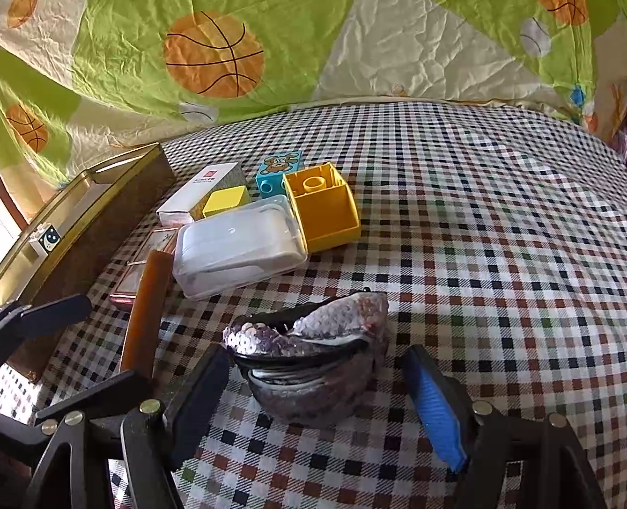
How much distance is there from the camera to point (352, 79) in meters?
0.357

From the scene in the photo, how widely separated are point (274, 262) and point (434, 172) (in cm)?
16.2

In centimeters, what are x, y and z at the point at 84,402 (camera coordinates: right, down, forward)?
(-8.4, 5.2, 6.9)

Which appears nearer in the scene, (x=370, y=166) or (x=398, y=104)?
(x=370, y=166)

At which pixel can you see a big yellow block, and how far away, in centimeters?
[323,209], 15.4 centimeters

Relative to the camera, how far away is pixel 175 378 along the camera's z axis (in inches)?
5.06

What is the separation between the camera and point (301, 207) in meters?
0.152

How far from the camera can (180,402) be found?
0.072 meters

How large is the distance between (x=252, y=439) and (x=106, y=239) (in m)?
0.223

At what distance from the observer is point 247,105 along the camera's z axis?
1.327 feet

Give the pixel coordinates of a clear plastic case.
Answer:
[236, 244]

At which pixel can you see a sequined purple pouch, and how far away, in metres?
(311, 361), 0.093 metres

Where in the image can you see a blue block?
[278, 172]

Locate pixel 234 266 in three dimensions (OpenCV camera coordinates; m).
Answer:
(-0.043, 0.007, 0.154)

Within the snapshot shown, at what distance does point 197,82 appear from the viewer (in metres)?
0.359

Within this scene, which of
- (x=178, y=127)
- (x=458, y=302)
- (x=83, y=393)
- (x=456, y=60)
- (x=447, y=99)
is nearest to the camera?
(x=83, y=393)

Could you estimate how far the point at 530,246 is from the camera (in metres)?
0.151

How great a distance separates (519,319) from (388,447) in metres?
0.093

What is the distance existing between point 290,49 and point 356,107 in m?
0.131

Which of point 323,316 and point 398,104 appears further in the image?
point 398,104

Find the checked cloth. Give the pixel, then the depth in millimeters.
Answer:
(522,277), 136 millimeters

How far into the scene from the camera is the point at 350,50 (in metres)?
0.321
